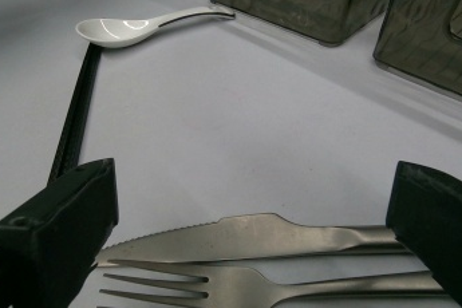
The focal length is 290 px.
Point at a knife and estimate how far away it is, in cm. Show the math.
Pixel: (255, 236)
Opposite edges: (251, 215), (253, 258)
Size in the image = √((253 − 251)² + (258 − 215)²) = 43 px
True size ≈ 1.9 cm
Depth = focal length × true size / size in the image = 290 × 1.9 / 43 = 12.8 cm
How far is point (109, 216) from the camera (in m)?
0.077
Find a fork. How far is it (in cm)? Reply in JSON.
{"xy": [235, 287], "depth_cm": 11.6}
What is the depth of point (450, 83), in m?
0.165
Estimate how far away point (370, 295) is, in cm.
10.7
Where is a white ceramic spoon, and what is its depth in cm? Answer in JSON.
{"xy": [110, 32], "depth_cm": 25.0}
